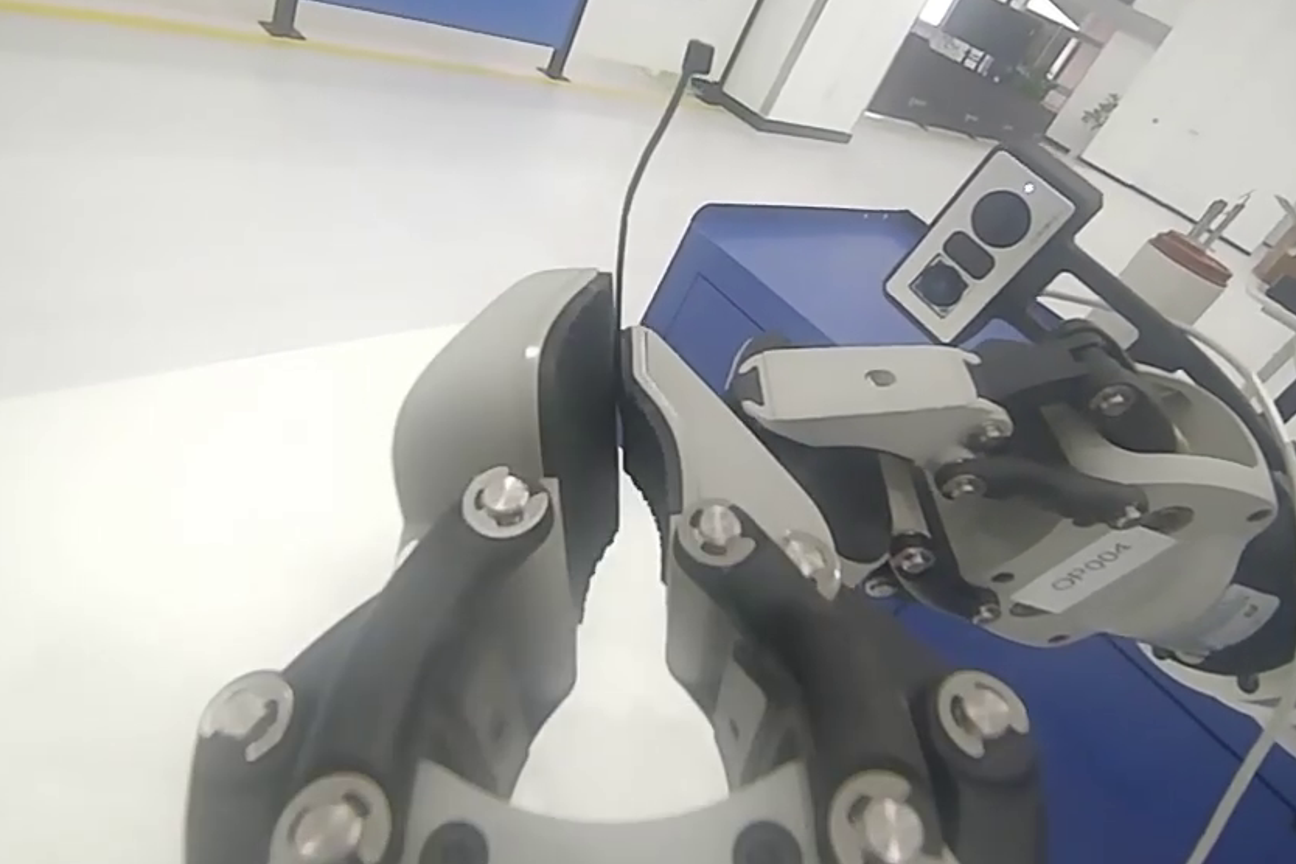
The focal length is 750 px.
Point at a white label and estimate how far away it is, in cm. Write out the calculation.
Position in the image: (1122, 552)
Endpoints: (1028, 605), (1153, 532)
Span in the image = √((1153 - 1028)² + (605 - 532)²) = 145 px
Physical span ≈ 3.3 cm
Depth = focal length · physical span / span in the image = 750 · 3.3 / 145 = 17.1 cm
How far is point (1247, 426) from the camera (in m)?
0.18
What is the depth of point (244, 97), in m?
2.35
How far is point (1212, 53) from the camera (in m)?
5.52
